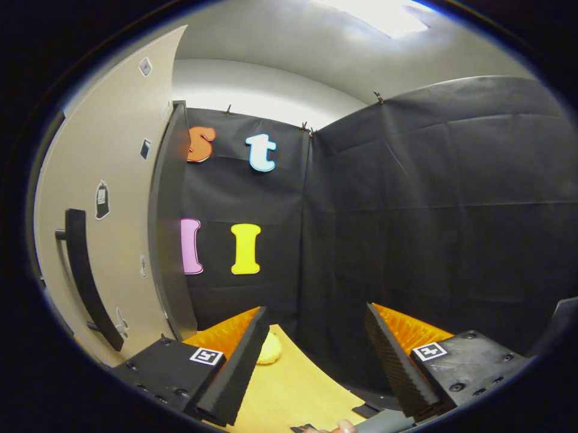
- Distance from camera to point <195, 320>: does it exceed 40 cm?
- Yep
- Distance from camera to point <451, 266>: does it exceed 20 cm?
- Yep
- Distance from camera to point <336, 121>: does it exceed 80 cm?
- Yep
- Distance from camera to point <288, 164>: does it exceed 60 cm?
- Yep
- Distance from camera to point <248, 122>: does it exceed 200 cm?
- Nope
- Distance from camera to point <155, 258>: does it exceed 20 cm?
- Yep
